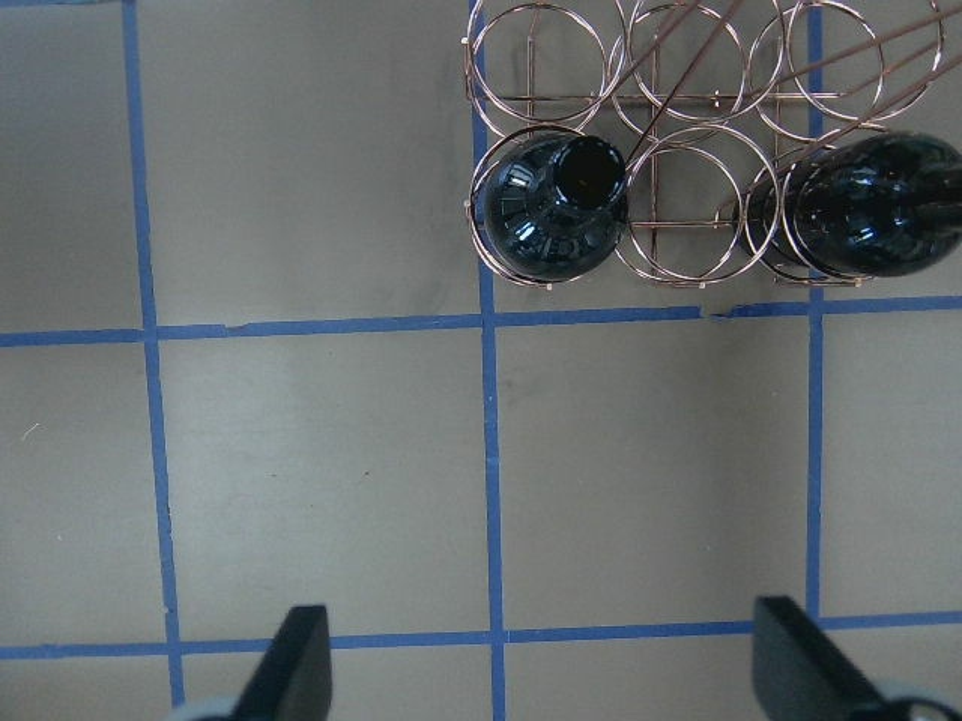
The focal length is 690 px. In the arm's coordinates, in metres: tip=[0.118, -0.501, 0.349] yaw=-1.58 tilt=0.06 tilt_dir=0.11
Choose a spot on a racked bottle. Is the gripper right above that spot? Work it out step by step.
Racked bottle: at (556, 203)
Spot straight below the gripper: (506, 422)
Gap right in the image ≈ 0.014 m
Gap up in the image ≈ 0.111 m
Image right, in the arm's axes = (cos(yaw), sin(yaw)) = (cos(-1.58), sin(-1.58)) = (-0.009, -1.000)
Image up, in the arm's axes = (-sin(yaw), cos(yaw)) = (1.000, -0.009)
Move = gap right × image right + gap up × image up = 0.014 × (-0.009, -1.000) + 0.111 × (1.000, -0.009) = (0.111, -0.015) m
Goal = tip + move = (0.118, -0.501) + (0.111, -0.015) = (0.229, -0.516) m
Length of the move = √(0.111² + (-0.015)²) = 0.112 m
Lined up (within 0.02 m)? 0.112 ≥ 0.02, so no
